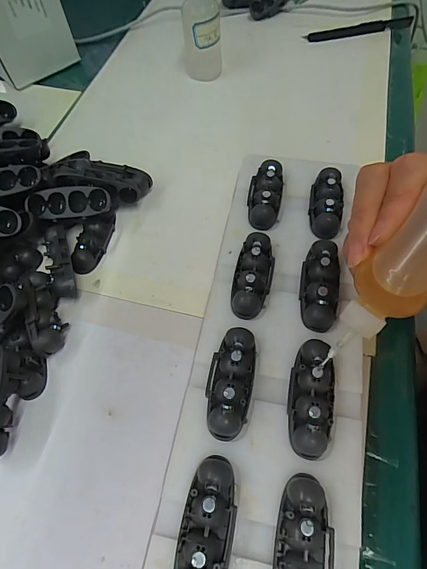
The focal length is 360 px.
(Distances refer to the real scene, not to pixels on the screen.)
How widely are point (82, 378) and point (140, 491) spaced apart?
8.0 cm

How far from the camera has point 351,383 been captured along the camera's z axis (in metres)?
0.212

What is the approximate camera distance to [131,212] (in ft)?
1.014

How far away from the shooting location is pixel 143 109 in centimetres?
38.5

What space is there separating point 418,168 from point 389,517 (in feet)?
0.596

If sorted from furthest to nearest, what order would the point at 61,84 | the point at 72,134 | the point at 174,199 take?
the point at 61,84, the point at 72,134, the point at 174,199

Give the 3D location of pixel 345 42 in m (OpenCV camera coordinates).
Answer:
(0.159, -0.291, 0.436)

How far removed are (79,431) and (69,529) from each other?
50 mm

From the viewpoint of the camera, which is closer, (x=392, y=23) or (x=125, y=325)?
(x=125, y=325)

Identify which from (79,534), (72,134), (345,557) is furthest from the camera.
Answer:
(72,134)

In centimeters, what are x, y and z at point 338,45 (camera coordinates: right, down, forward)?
(15.2, -29.0, 43.9)

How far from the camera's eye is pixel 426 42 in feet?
2.349

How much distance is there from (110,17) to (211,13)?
476 millimetres

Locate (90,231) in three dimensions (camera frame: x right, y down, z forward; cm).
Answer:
(-9.7, -4.2, 28.6)

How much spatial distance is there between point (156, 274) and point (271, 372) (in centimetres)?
11.5

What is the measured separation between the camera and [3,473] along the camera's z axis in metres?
0.209

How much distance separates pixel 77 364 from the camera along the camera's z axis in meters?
0.245

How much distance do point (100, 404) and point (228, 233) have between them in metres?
0.146

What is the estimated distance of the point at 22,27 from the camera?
37.4 cm

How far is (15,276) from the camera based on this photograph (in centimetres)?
27.4

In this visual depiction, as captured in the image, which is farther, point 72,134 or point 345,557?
point 72,134

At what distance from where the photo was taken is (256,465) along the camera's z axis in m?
0.192

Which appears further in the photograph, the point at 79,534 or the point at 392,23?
the point at 392,23
